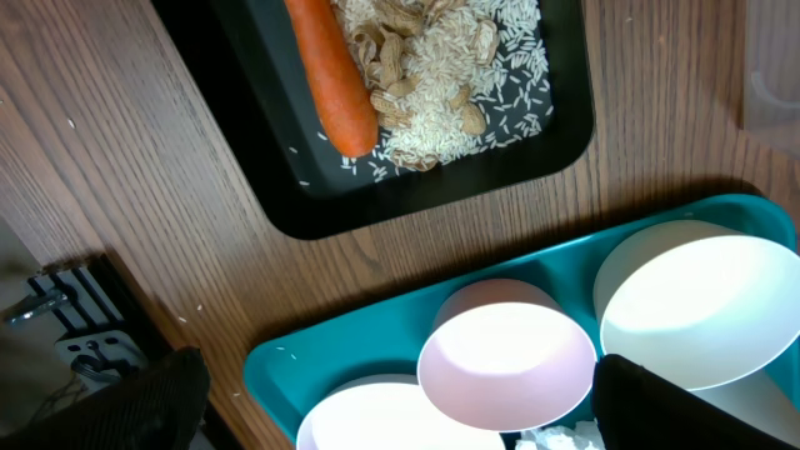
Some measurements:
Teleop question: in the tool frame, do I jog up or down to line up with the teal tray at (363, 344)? The gripper should go down.
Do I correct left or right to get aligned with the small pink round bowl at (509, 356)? Right, judging by the image.
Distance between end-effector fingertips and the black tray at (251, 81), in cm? Around 20.5 cm to the black tray at (251, 81).
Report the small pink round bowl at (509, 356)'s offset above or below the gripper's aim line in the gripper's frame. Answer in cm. Shift 16.3 cm down.
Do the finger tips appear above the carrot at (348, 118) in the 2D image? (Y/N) N.
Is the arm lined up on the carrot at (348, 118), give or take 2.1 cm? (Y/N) N
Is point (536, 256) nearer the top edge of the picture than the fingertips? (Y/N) Y.
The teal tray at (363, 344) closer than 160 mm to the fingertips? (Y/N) N
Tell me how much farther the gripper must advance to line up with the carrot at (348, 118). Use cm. Estimated 15.3 cm.
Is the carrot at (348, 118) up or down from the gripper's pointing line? Move up.
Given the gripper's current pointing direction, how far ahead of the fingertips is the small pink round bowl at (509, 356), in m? Approx. 0.173 m.
